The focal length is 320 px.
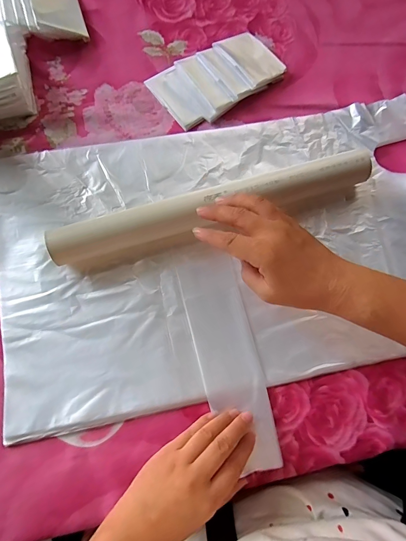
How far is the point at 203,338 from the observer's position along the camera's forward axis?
1.117 ft

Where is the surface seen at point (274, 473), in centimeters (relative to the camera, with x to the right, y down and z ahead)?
(7.4, 20.8, 32.5)

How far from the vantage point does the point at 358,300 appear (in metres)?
0.257

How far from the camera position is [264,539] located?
10.43 inches

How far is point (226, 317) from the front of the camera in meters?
0.347

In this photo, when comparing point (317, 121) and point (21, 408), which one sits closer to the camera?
point (21, 408)

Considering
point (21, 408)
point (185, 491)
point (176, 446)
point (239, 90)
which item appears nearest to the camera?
point (185, 491)

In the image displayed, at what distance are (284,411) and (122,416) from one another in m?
0.167

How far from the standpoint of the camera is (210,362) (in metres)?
0.334

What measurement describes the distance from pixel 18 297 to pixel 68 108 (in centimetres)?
24.0

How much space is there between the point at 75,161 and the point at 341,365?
380mm

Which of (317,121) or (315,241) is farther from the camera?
(317,121)

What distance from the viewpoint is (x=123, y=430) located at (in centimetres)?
32.1

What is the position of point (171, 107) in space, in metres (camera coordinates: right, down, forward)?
(-0.039, -0.204, 0.397)

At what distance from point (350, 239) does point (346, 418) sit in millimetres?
196

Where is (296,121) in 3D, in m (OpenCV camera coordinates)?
(0.117, -0.187, 0.396)

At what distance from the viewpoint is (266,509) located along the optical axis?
1.046 feet

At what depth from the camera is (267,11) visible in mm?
443

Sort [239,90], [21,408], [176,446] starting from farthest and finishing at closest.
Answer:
1. [239,90]
2. [21,408]
3. [176,446]

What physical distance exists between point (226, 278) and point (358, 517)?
265mm

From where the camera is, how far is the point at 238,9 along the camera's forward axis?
1.446ft

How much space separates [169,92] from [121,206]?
16.3cm
